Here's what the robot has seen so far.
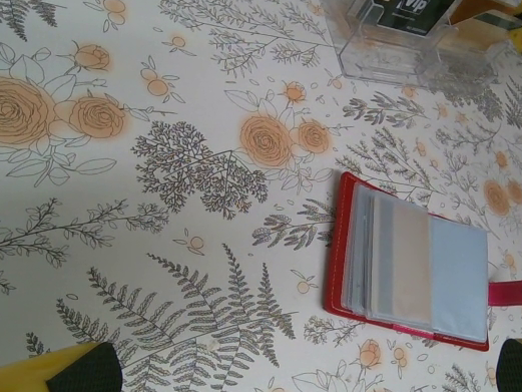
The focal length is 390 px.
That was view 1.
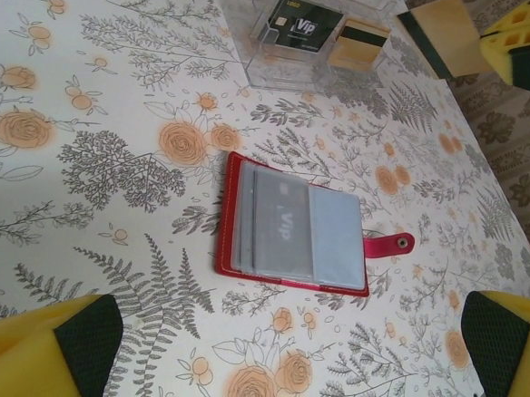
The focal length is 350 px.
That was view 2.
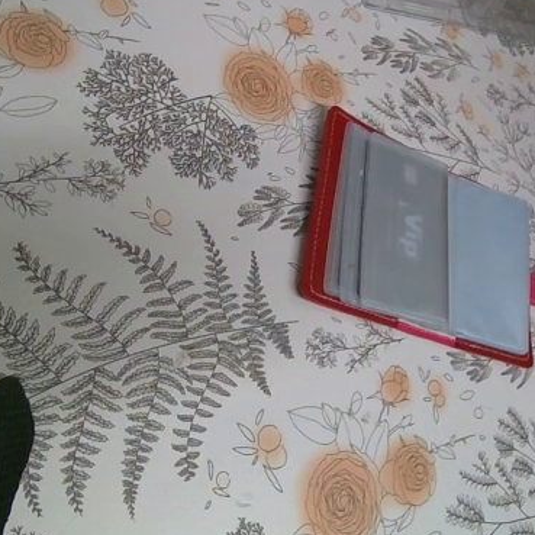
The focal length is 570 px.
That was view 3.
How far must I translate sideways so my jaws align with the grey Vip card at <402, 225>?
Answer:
55 millimeters to the right, roughly.
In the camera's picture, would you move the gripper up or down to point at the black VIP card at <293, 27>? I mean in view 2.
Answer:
It has to go up to point at the black VIP card at <293, 27>.
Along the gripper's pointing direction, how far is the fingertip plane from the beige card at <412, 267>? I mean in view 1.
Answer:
176 millimeters or so.
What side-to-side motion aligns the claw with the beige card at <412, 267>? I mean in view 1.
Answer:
Something like 81 millimeters to the right.
